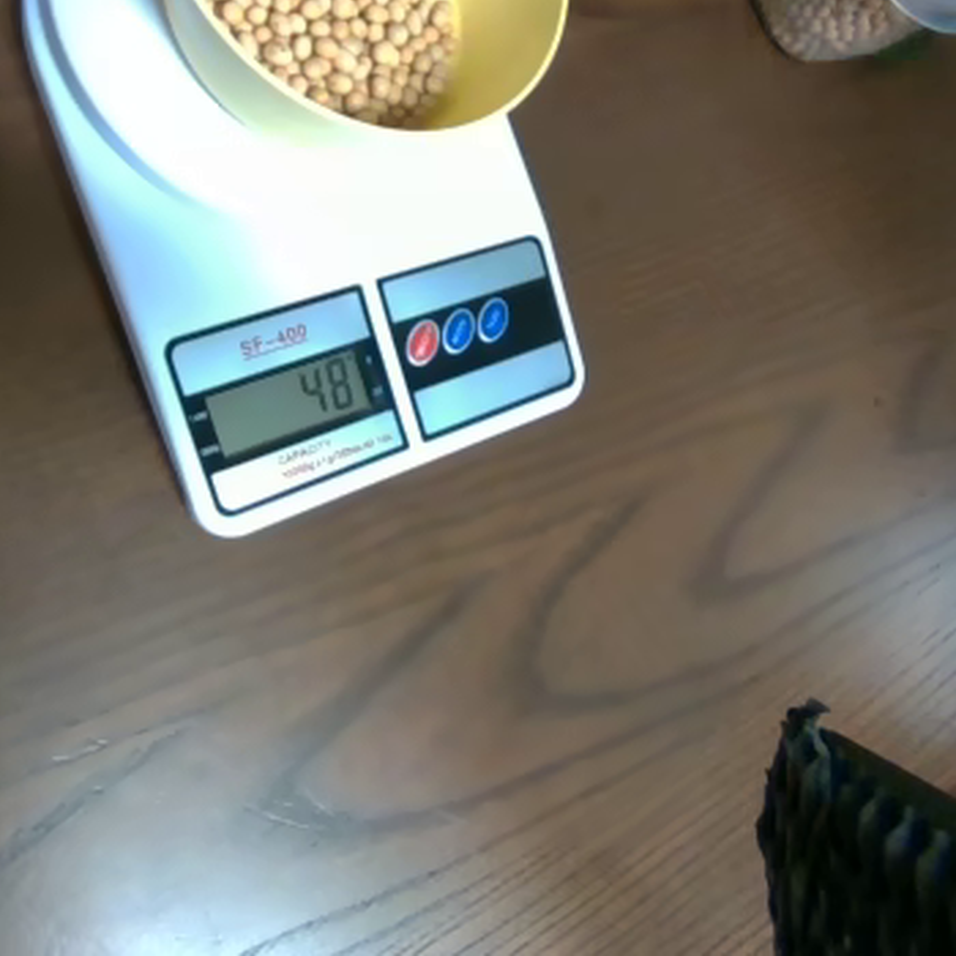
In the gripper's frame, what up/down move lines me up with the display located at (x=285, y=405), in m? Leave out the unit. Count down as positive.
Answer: +0.033
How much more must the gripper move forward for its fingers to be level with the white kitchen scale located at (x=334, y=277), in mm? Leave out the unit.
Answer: 209
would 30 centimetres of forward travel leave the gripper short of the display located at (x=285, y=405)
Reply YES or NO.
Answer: NO
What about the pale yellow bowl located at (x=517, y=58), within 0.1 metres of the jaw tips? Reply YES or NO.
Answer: NO
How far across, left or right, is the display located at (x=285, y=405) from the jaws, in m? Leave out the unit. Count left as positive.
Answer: +0.022
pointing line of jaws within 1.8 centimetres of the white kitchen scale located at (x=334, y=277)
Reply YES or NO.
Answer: YES
